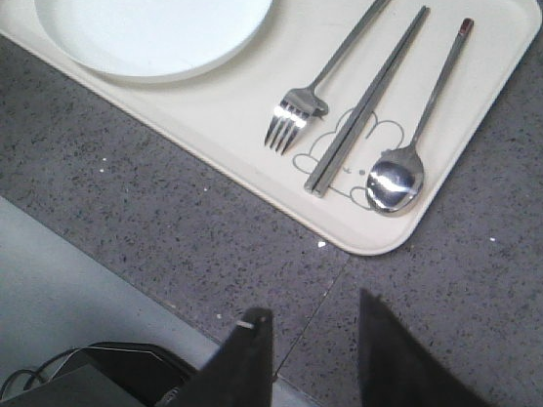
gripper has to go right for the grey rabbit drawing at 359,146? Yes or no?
Yes.
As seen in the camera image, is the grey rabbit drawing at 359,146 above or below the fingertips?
Above.
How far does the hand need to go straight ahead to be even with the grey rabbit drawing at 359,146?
24.1 cm.
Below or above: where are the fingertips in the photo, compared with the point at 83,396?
Above.
